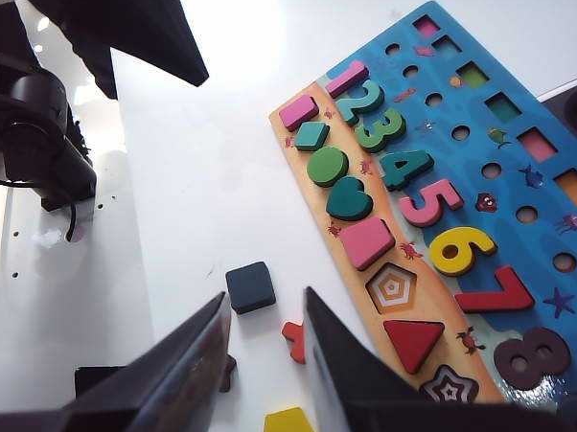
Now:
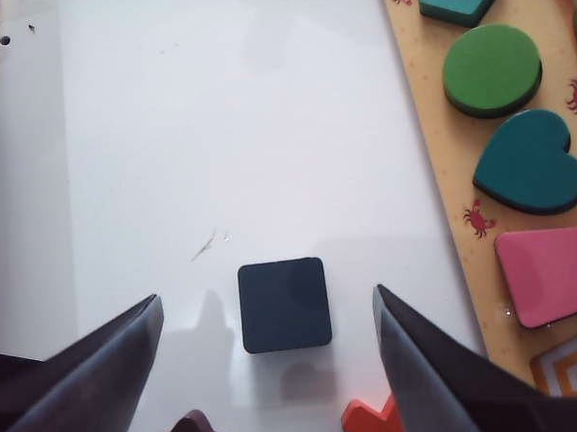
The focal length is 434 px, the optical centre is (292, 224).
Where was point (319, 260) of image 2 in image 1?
[263, 262]
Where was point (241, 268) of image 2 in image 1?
[226, 273]
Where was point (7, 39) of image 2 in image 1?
[101, 205]
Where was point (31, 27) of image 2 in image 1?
[113, 197]
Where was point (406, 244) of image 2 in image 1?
[306, 250]
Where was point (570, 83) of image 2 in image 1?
[360, 163]
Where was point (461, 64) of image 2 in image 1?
[314, 166]
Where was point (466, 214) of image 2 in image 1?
[328, 229]
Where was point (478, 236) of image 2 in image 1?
[335, 237]
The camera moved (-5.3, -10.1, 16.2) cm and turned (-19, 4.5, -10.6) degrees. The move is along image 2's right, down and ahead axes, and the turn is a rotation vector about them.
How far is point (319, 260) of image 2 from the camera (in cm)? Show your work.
Match in image 1: (263, 262)
Lens distortion: small
With the camera's turn undone = (263, 262) rotated by (19, -4.5, 10.6) degrees = (234, 107)
Shift in y = 107 - 260 = -153 px
Pixels from centre = 107 - 224 = -117 px
Depth = (focal length * move down - pixels from centre * move ahead) / shift = (434 * (-10.1) - (-117) * 16.2) / (-153) = (-4383.4 - (-1895.4)) / (-153) = -2488 / (-153) = 16.3 cm
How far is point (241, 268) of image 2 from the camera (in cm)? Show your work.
Match in image 1: (226, 273)
Lens distortion: small
With the camera's turn undone = (226, 273) rotated by (19, -4.5, 10.6) degrees = (194, 111)
Shift in y = 111 - 268 = -157 px
Pixels from centre = 111 - 224 = -113 px
Depth = (focal length * move down - pixels from centre * move ahead) / shift = (434 * (-10.1) - (-113) * 16.2) / (-157) = (-4383.4 - (-1830.6)) / (-157) = -2552.8 / (-157) = 16.3 cm
